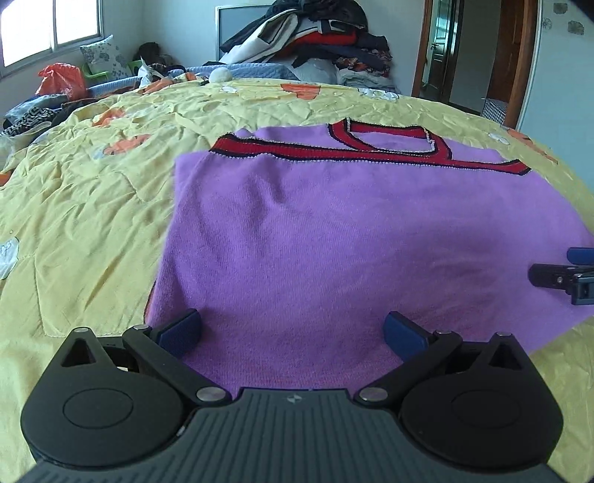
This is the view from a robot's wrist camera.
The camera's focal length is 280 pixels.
Q1. Tell me the distance from the viewpoint to the spot at x=266, y=109.
A1. 42.5 centimetres

Q2. dist the spot at x=372, y=369 to the spot at x=266, y=109?
A2. 42.9 centimetres

Q3. Any idea how far the spot at x=244, y=226 is from the spot at x=115, y=84?
A3. 127.8 centimetres

Q4. In the actual world, the spot at x=495, y=111 is how far from the spot at x=356, y=24?
A4. 106.4 centimetres

Q5. Guess how far the spot at x=449, y=136 is from the lens.
A5. 39.1 centimetres

Q6. How far does the camera sit from the spot at x=115, y=84?
A6. 89.9 centimetres

